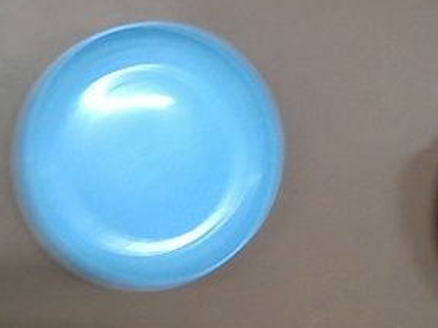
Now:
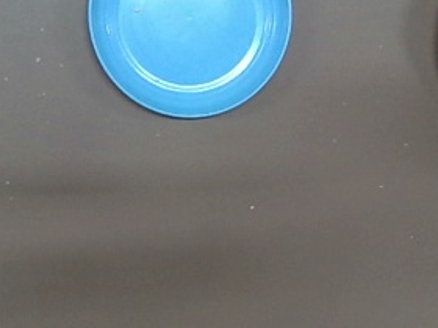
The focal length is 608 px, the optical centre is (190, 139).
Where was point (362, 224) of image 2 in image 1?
out of view
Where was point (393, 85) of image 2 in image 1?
[384, 257]
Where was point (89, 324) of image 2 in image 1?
out of view
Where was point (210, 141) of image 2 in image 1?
[159, 316]
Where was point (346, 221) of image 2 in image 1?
out of view
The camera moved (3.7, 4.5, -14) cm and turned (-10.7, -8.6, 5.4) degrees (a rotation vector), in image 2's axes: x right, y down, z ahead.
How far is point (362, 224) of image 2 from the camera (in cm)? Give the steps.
Same point in image 1: out of view, so can't triangulate
Depth ≈ 67.9 cm
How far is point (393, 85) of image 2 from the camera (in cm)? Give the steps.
Same point in image 1: (384, 257)
Lens distortion: small
With the camera's turn undone = (384, 257) rotated by (10.7, 8.6, -5.4) degrees = (492, 122)
Parallax in x = 492 - 393 = 99 px
Pixels from centre = 492 - 190 = 302 px
Depth = (focal length * move right - pixels from centre * move ahead) / parallax = (608 * 3.7 - 302 * (-14)) / 99 = (2249.6 - (-4228)) / 99 = 6477.6 / 99 = 65.4 cm
